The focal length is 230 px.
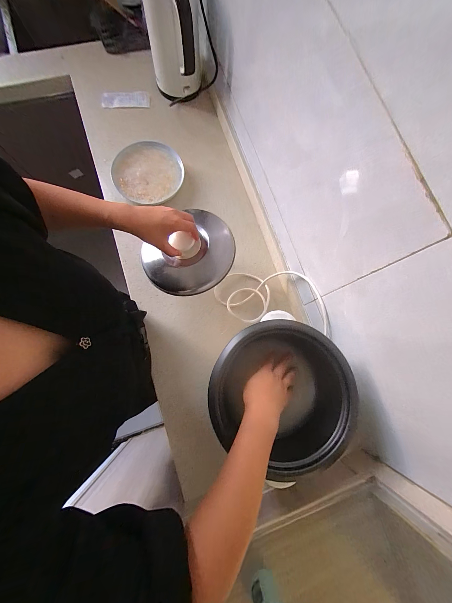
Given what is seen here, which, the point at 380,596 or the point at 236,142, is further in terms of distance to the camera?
the point at 236,142

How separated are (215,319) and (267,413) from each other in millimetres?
304

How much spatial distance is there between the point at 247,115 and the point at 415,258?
80.6 cm

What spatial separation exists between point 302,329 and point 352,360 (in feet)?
0.43

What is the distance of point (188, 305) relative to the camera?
0.61 metres

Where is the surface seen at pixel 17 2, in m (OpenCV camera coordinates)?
(-0.744, -1.067, 0.829)

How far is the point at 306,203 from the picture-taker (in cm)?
45.1

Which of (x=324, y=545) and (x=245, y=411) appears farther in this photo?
(x=324, y=545)

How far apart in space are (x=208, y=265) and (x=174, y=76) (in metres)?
0.64

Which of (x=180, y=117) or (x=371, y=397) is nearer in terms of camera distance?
(x=371, y=397)

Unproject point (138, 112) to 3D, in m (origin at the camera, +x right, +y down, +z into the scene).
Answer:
(-0.282, -0.608, 0.751)

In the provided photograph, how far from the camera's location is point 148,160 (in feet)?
2.21

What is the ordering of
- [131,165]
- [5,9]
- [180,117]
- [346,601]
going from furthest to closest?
[5,9]
[180,117]
[131,165]
[346,601]

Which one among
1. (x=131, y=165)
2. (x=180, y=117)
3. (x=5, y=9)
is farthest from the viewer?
(x=5, y=9)

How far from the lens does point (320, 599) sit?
38.5cm

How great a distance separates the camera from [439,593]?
36.3cm

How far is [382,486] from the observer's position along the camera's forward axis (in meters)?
0.41

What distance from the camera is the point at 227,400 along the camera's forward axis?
1.474 ft

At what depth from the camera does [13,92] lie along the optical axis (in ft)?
2.69

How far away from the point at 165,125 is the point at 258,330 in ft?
2.45

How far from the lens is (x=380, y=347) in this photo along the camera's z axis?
36.5 centimetres

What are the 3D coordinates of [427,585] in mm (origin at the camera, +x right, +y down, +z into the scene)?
(320, 452, 370)

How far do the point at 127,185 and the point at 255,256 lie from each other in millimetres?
404
